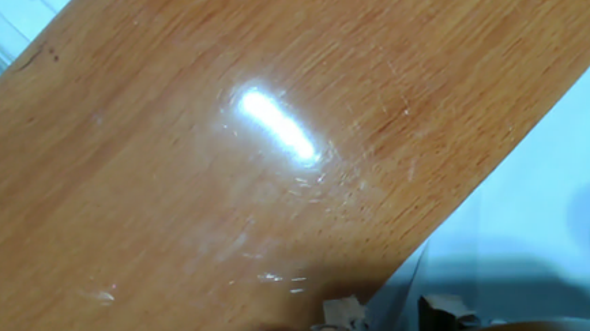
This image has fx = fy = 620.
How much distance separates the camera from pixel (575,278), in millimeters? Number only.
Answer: 225
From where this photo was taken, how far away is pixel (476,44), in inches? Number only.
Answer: 9.2
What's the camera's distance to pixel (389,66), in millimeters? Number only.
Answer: 233
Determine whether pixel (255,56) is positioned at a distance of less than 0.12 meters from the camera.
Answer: Nope.
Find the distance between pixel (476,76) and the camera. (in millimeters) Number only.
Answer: 233
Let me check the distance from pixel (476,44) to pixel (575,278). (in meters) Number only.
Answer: 0.093
